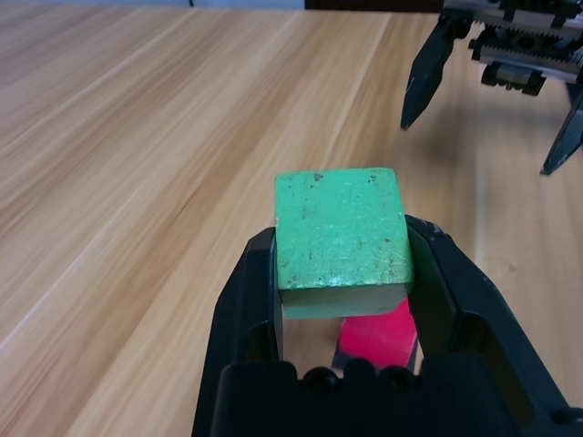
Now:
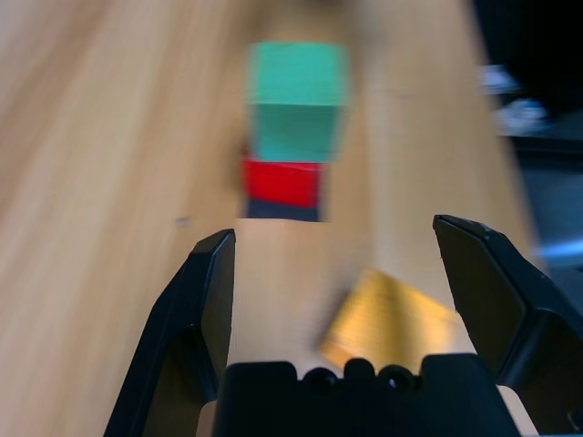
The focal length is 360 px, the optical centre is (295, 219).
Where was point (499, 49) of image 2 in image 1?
out of view
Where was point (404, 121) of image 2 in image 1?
[510, 293]
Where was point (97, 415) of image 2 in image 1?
out of view
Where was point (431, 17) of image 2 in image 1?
[548, 183]
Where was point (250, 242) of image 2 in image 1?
hidden
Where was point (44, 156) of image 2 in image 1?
[176, 272]
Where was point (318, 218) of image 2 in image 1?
hidden
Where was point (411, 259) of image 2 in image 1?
out of view
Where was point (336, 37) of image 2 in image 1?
[445, 194]
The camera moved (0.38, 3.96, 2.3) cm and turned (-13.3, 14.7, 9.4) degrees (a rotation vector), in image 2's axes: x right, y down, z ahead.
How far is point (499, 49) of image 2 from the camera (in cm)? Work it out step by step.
In image 1: out of view, so can't triangulate
Depth ≈ 124.0 cm
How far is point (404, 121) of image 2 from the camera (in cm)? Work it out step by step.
In image 1: (510, 293)
Lens distortion: small
Corrected for the turn = (510, 293) rotated by (13.3, -14.7, -9.4) degrees = (399, 180)
Disparity in y = 180 − 121 = 59 px
Pixels from centre = 180 − 219 = -39 px
Depth = (focal length × move down − pixels from centre × move ahead) / disparity = (360 × 3.96 − (-39) × 2.3) / 59 = (1425.6 − (-89.7)) / 59 = 1515.3 / 59 = 25.7 cm
